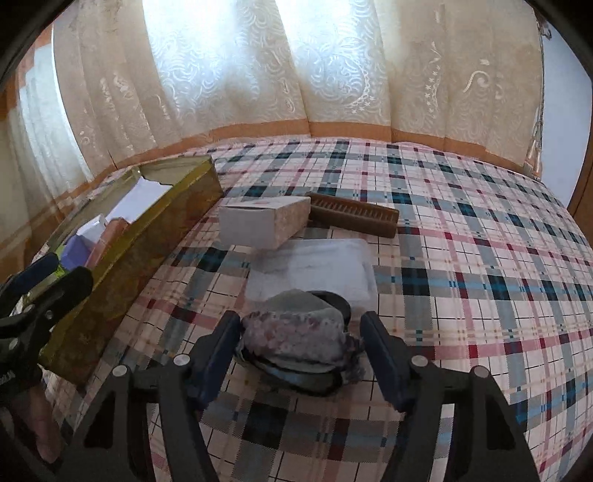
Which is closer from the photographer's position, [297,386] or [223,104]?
[297,386]

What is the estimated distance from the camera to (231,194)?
0.865 feet

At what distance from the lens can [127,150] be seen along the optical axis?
44.6cm

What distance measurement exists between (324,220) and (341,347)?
135 millimetres

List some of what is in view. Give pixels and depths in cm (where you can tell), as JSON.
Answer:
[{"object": "brown comb-like bar", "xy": [354, 215], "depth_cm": 18.6}, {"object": "white cardboard box", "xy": [265, 221], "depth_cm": 13.2}, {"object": "grey sequined pouch", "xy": [297, 330], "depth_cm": 8.7}, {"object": "clear plastic case", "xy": [315, 267]}]

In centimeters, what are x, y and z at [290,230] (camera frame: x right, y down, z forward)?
(-0.6, -1.8, 15.8)

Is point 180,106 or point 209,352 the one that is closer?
point 209,352

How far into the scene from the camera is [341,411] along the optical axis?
0.10 metres

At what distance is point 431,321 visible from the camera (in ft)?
0.42

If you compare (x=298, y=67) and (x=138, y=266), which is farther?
(x=298, y=67)

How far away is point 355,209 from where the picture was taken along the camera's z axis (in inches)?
7.67

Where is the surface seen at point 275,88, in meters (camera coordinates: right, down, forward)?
(-0.040, -0.286, 0.313)

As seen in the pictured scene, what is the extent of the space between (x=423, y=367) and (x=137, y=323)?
195 mm

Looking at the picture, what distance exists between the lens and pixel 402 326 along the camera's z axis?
0.13 metres

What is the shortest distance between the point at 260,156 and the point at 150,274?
0.25 meters

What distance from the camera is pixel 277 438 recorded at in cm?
9.2

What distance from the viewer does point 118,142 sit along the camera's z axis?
16.68 inches

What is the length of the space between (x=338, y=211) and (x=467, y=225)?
140 millimetres
